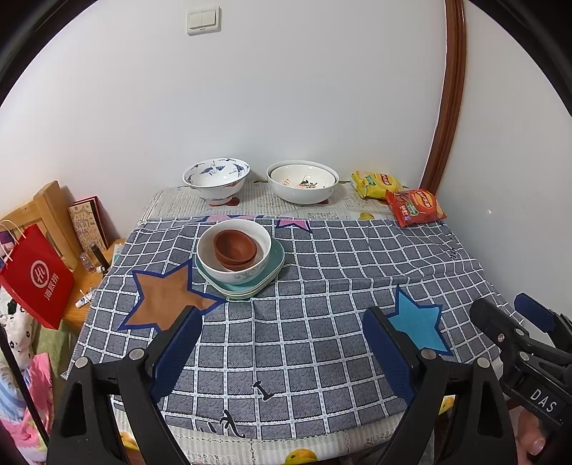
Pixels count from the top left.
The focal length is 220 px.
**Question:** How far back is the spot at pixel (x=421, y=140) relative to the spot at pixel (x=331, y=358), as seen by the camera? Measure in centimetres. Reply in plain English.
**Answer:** 33.5 cm more distance.

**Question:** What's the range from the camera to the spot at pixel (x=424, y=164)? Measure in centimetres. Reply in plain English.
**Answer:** Maybe 68.8 cm.

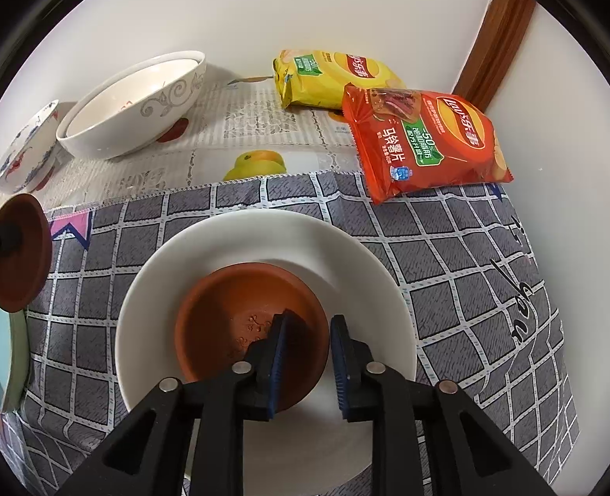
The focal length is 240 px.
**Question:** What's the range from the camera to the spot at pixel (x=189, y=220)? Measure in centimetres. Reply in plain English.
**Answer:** Maybe 16.2 cm.

